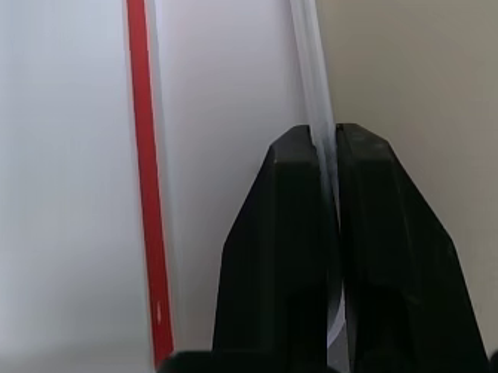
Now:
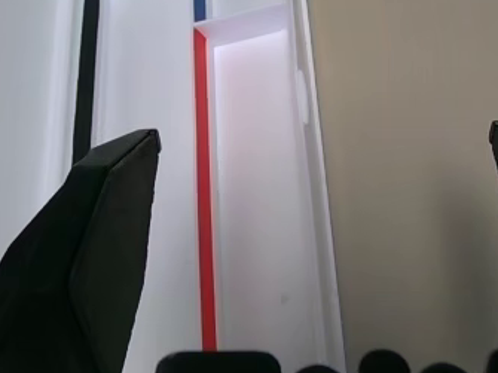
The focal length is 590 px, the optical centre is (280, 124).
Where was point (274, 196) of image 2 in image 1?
[237, 42]
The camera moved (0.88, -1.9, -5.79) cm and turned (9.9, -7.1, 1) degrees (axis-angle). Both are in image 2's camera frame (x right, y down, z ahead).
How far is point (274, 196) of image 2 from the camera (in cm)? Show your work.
In image 1: (237, 42)
Lens distortion: small
Corrected for the turn = (237, 42) rotated by (-9.9, 7.1, -1) degrees = (310, 145)
Shift in y = 145 - 196 = -51 px
Pixels from centre = 145 - 124 = 21 px
Depth = (focal length * move down - pixels from centre * move ahead) / shift = (590 * (-1.9) - 21 * (-5.79)) / (-51) = (-1121 - (-121.59)) / (-51) = -999.41 / (-51) = 19.6 cm
